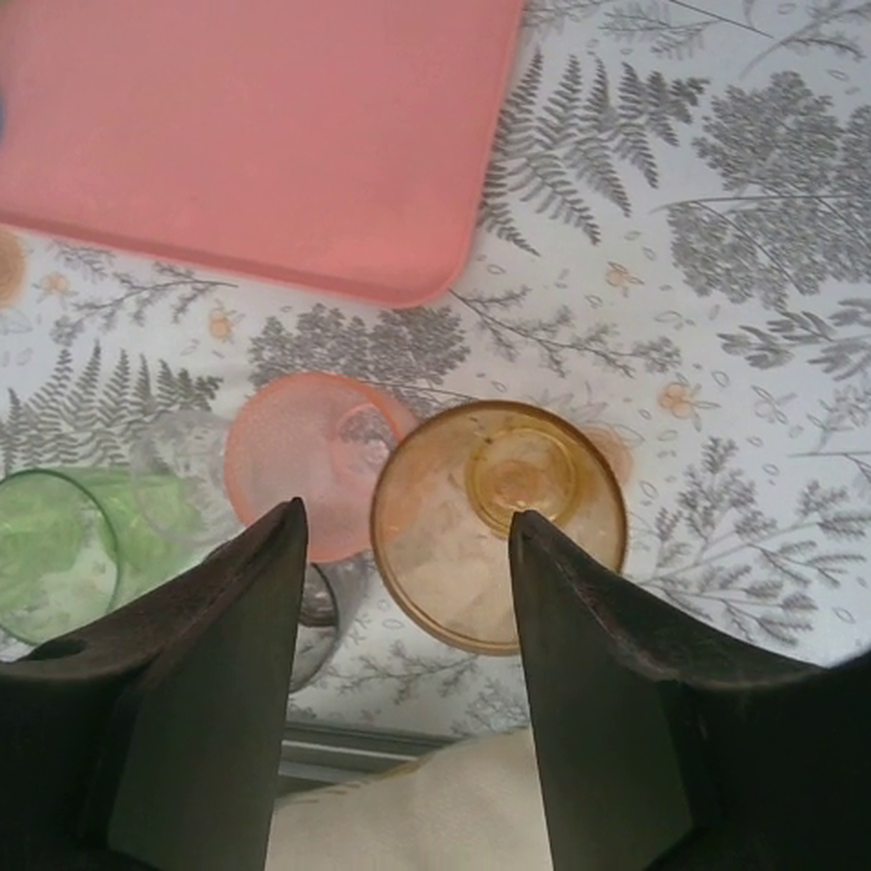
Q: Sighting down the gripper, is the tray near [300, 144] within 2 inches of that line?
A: no
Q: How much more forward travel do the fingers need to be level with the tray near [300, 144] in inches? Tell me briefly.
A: Roughly 10.9 inches.
